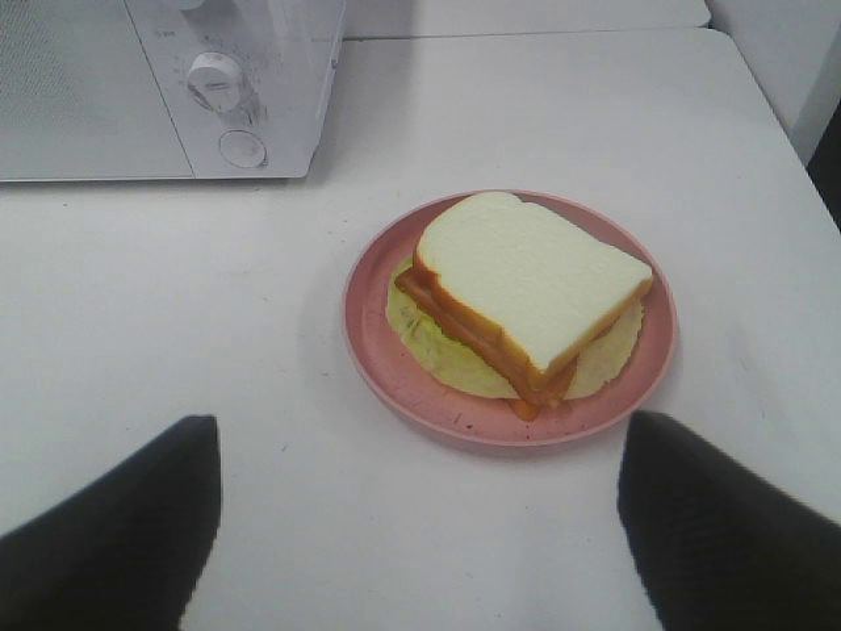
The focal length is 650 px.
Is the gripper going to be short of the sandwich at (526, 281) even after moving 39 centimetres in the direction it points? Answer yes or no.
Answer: No.
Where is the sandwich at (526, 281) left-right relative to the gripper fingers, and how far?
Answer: Right by 2.8 inches.
